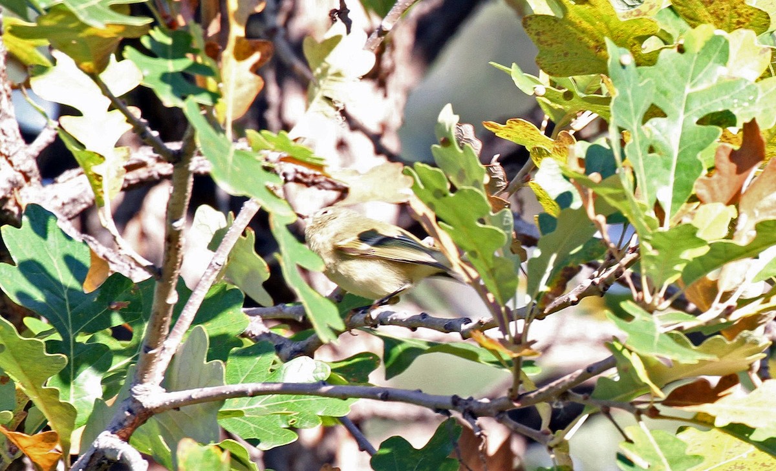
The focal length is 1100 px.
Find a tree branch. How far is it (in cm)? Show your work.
Pixel: (206, 283)
Edges: (158, 368), (253, 199)
Apparent size = sqrt((253 - 158)^2 + (368 - 199)^2) = 194 px
True size: about 13.8 cm
Depth = focal length * true size / apparent size = 1100 * 13.8 / 194 = 78.2 cm
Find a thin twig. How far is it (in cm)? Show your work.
Pixel: (168, 269)
Edges: (147, 384), (191, 128)
Apparent size = sqrt((191 - 147)^2 + (384 - 128)^2) = 260 px
True size: about 17.0 cm
Depth = focal length * true size / apparent size = 1100 * 17.0 / 260 = 71.9 cm
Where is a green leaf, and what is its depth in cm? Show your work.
Pixel: (467, 209)
Edges: (439, 115), (509, 299)
Apparent size = sqrt((509 - 439)^2 + (299 - 115)^2) = 197 px
True size: about 12.2 cm
Depth = focal length * true size / apparent size = 1100 * 12.2 / 197 = 68.1 cm
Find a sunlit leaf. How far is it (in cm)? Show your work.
Pixel: (679, 125)
Edges: (647, 205), (701, 26)
Apparent size = sqrt((701 - 647)^2 + (205 - 26)^2) = 187 px
True size: about 12.3 cm
Depth = focal length * true size / apparent size = 1100 * 12.3 / 187 = 72.4 cm
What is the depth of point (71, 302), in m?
0.912
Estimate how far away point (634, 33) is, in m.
0.843
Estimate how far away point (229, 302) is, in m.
0.958
